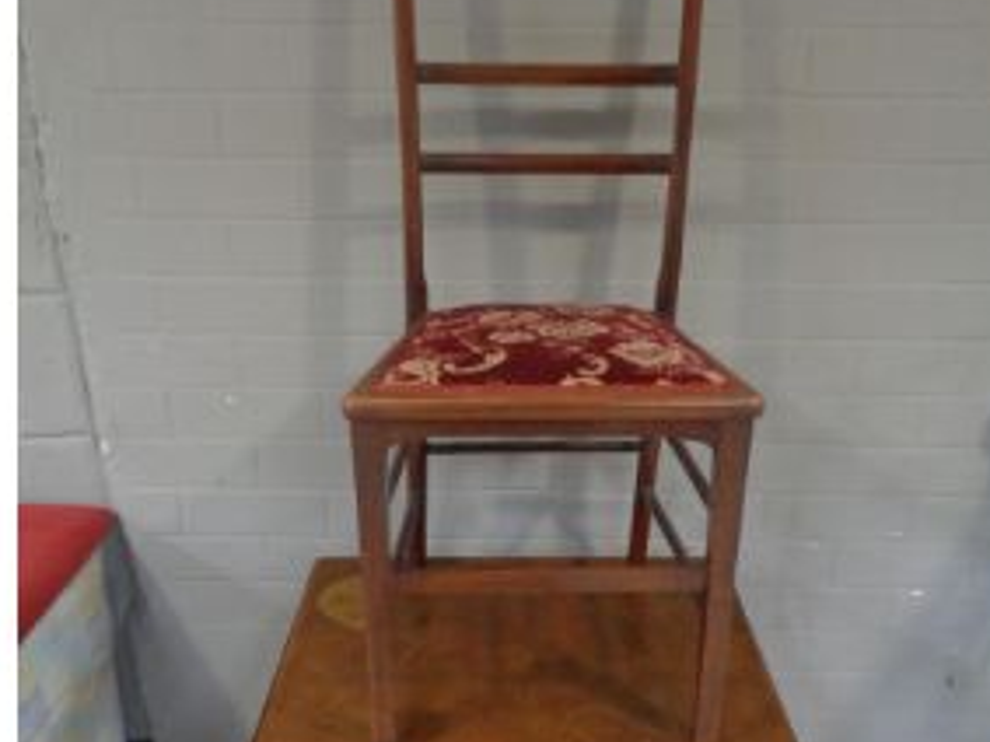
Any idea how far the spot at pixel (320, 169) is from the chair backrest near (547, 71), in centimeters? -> 33.8 cm.
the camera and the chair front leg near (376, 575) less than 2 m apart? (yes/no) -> Yes.
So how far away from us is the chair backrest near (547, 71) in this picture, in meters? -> 1.254 m.
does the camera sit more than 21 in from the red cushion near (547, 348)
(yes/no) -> Yes.
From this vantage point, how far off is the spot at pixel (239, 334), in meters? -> 1.477 m.
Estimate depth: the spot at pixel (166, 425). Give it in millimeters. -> 1522 mm.
